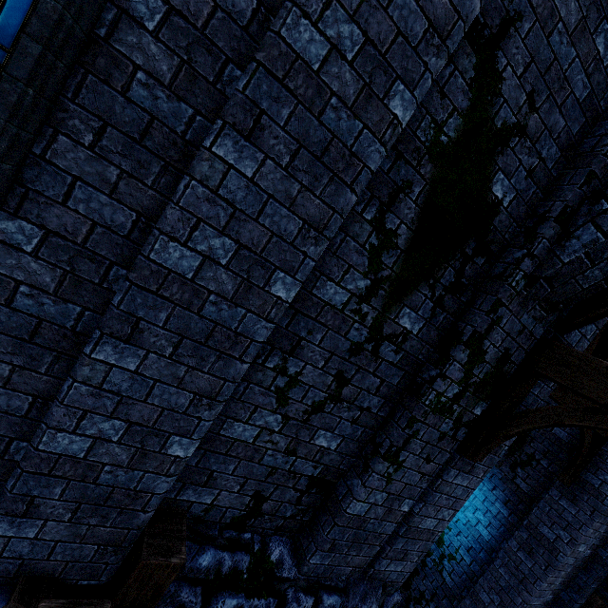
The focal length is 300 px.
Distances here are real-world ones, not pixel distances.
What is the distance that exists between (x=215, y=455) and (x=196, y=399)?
0.91 m

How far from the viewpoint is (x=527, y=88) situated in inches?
106

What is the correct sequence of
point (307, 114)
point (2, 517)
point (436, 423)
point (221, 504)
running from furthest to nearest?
1. point (436, 423)
2. point (221, 504)
3. point (2, 517)
4. point (307, 114)

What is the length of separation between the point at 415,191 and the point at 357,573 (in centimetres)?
450

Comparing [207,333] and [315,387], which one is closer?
[207,333]

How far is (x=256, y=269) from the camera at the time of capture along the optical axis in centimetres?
211

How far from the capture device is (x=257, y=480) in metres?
3.13

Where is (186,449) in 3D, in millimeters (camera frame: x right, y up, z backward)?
(-923, -1147, -2391)

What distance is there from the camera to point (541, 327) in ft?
11.2

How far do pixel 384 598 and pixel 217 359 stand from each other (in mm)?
4277

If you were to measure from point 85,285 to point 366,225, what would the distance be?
2.15 meters

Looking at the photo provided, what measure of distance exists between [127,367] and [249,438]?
1404 mm

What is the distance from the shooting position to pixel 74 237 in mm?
1940

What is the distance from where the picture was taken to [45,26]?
4.63 feet

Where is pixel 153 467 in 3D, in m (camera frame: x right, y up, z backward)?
(-1.16, -1.26, -2.34)

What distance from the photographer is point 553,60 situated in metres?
2.69

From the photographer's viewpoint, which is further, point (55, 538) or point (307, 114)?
point (55, 538)

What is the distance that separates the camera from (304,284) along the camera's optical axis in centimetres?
259

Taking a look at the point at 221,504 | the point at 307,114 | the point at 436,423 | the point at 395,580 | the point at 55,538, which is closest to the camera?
the point at 307,114

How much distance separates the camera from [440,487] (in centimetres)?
379

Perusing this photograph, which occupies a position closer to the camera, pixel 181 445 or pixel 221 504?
pixel 181 445

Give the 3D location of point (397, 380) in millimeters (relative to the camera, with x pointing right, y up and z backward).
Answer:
(1027, -839, -3336)

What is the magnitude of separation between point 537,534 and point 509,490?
3.34ft
